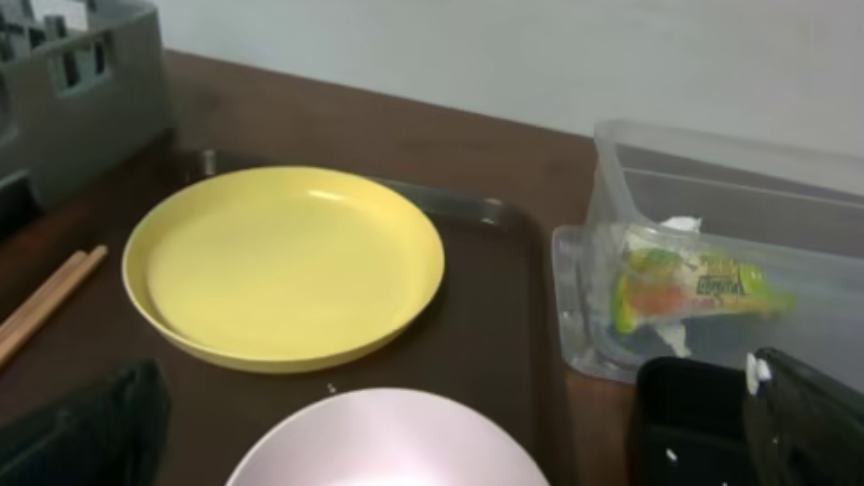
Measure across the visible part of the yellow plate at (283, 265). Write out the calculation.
Real size ≈ 17.9 cm
Edges: (123, 270), (441, 270)
Size in the image = 441 - 123 = 318 px
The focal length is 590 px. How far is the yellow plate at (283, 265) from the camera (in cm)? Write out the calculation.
Distance from the camera = focal length * real size / size in the image = 590 * 17.9 / 318 = 33.2 cm
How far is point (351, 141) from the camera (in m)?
0.53
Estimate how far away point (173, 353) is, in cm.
29.5
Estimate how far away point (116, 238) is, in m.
0.36
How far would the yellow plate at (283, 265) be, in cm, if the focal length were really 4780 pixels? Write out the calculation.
Distance from the camera = focal length * real size / size in the image = 4780 * 17.9 / 318 = 269.1 cm
